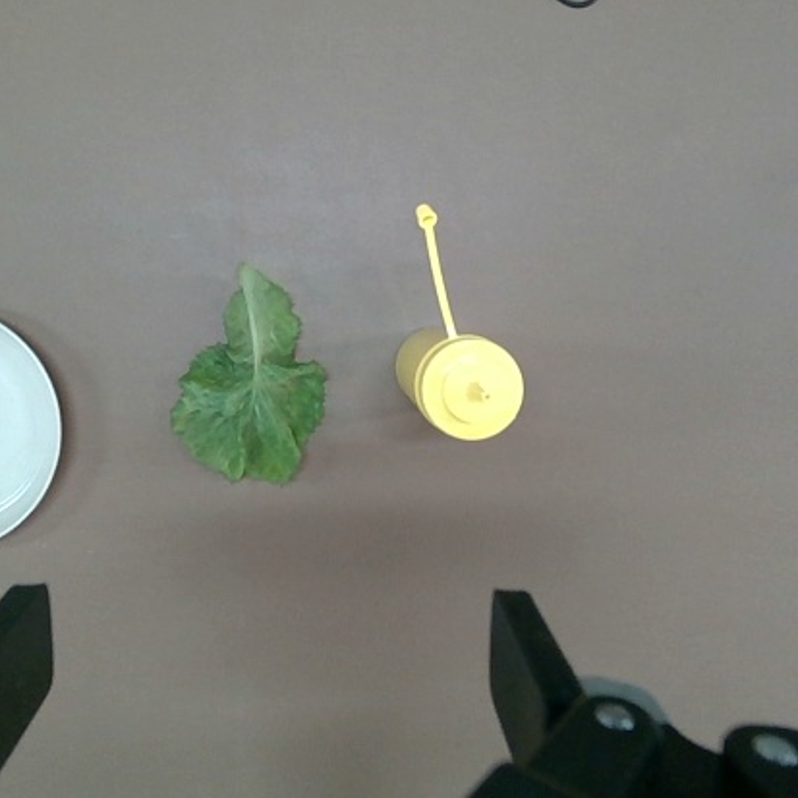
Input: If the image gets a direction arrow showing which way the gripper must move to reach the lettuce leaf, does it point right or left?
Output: Left.
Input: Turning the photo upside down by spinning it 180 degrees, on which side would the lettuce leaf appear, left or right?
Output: Right.
